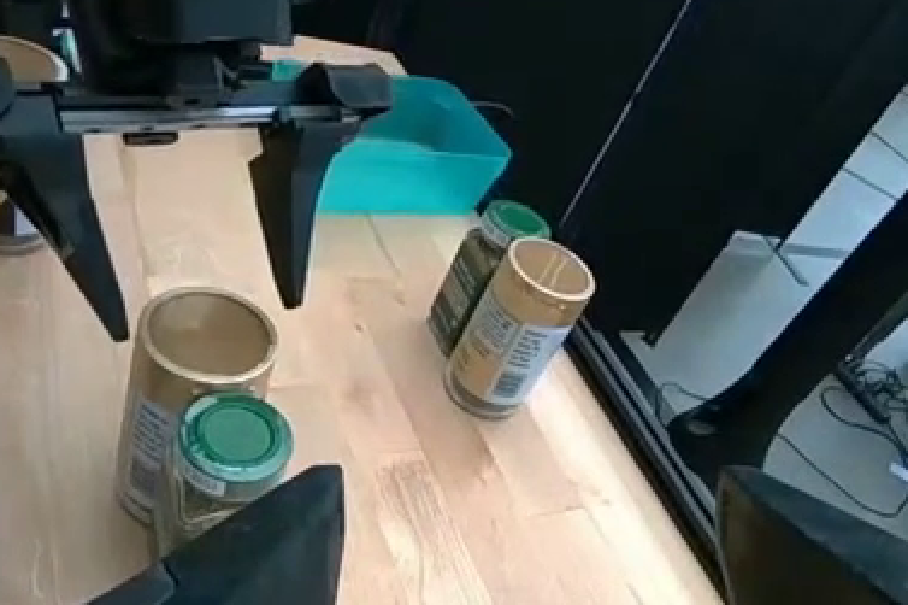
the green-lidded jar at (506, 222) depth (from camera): 50.6 centimetres
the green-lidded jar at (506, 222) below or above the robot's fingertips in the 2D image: above
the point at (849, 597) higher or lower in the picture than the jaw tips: lower
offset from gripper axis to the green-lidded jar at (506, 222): 2.2 centimetres right and 4.0 centimetres down
